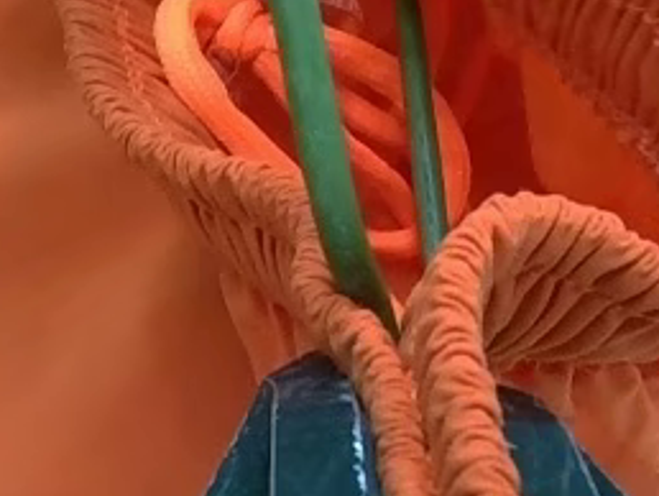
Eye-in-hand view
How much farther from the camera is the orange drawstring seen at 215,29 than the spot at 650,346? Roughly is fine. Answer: The range offset of the orange drawstring seen at 215,29 beyond the spot at 650,346 is 0.03 m.
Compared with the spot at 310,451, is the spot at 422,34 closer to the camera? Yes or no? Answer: No.
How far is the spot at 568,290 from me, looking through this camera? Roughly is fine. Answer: The distance between the camera and the spot at 568,290 comes out to 0.09 m.
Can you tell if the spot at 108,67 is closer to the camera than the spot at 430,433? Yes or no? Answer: No.
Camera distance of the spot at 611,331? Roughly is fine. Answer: The spot at 611,331 is at a depth of 0.09 m.
